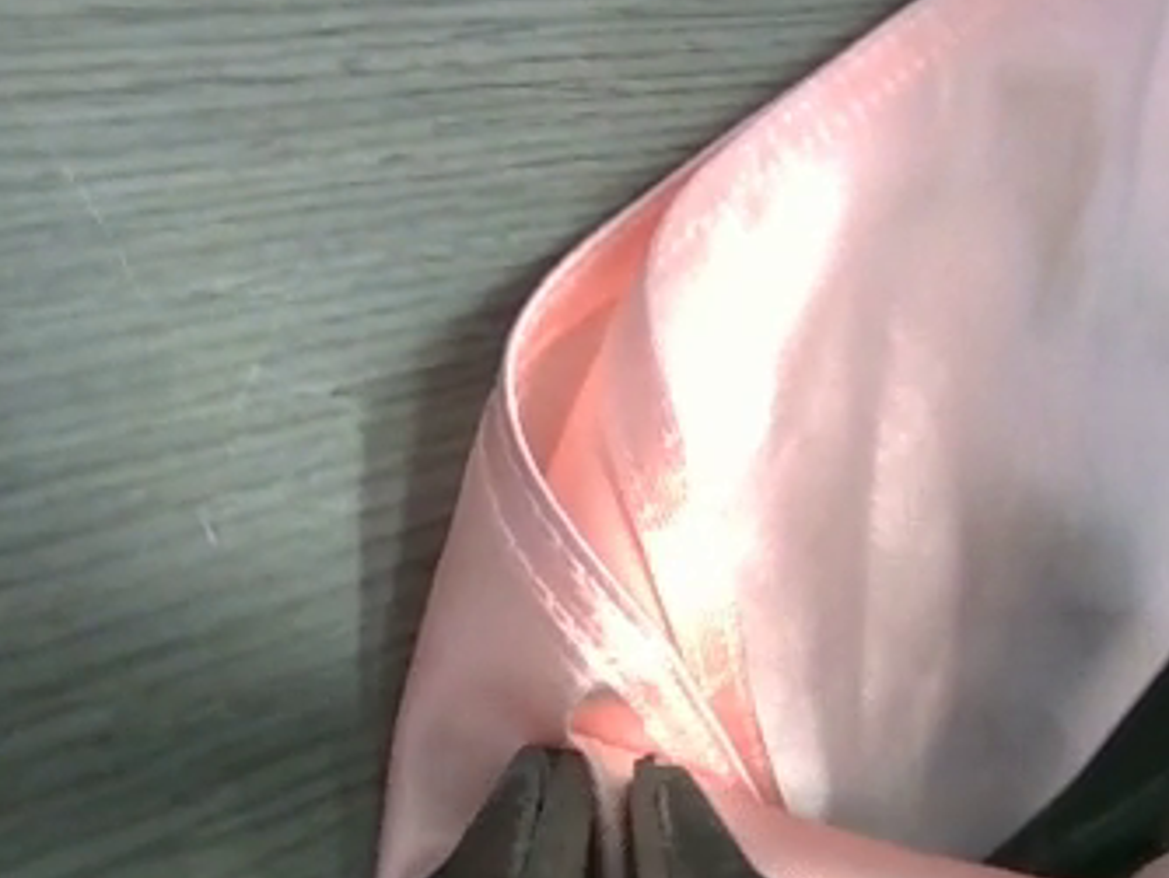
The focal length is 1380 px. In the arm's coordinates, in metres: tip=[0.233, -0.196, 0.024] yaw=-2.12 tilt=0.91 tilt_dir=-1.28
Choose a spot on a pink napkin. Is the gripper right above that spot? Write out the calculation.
Pink napkin: pixel (890, 432)
Spot straight below the gripper: (537, 764)
Gap right in the image ≈ 0.059 m
Gap up in the image ≈ 0.034 m
Image right, in the arm's axes = (cos(yaw), sin(yaw)) = (cos(-2.12), sin(-2.12)) = (-0.522, -0.853)
Image up, in the arm's axes = (-sin(yaw), cos(yaw)) = (0.853, -0.522)
Move = gap right × image right + gap up × image up = 0.059 × (-0.522, -0.853) + 0.034 × (0.853, -0.522) = (-0.002, -0.068) m
Goal = tip + move = (0.233, -0.196) + (-0.002, -0.068) = (0.231, -0.264) m
Length of the move = √((-0.002)² + (-0.068)²) = 0.068 m
Lined up (within 0.02 m)? 0.068 ≥ 0.02, so no
